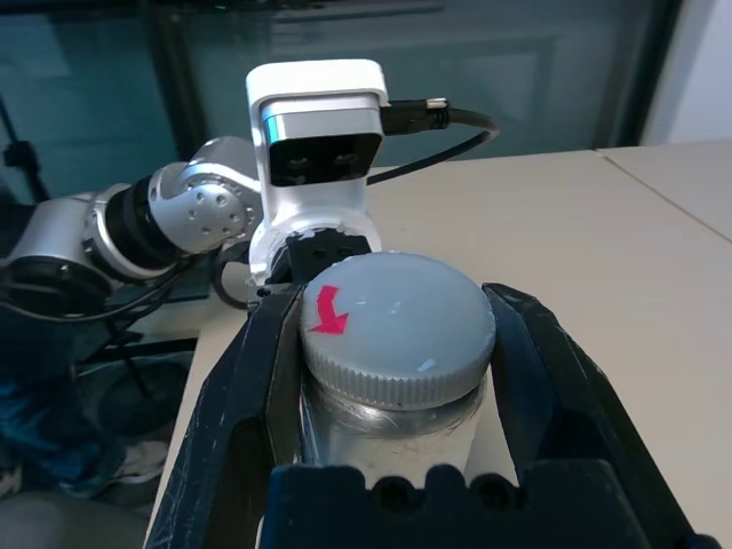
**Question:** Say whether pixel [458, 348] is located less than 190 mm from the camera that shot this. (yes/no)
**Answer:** Yes.

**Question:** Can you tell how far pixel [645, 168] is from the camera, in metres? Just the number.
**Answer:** 0.723

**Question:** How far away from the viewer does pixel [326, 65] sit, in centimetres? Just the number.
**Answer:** 18.1

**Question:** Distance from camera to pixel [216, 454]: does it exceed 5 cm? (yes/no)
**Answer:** Yes.

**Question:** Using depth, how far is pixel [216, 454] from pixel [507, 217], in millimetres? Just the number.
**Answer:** 589

